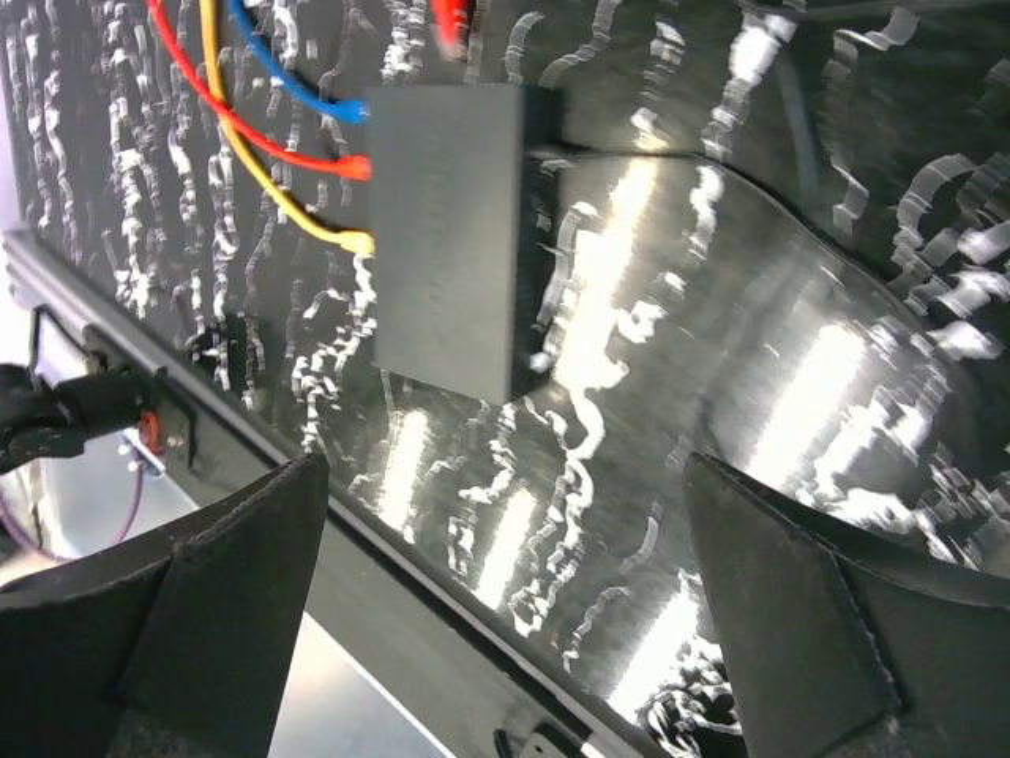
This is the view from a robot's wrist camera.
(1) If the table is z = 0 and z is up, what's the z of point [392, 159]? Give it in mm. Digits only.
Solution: 25
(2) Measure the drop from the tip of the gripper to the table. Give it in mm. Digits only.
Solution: 169
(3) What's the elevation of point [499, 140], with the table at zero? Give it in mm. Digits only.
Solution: 24
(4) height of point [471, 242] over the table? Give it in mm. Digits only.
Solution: 25
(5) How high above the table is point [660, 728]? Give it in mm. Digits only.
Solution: 0
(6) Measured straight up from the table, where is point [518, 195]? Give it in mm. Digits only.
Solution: 23
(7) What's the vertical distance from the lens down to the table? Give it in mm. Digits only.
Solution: 278
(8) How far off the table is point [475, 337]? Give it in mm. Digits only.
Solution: 25
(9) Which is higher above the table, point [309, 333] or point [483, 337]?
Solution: point [483, 337]
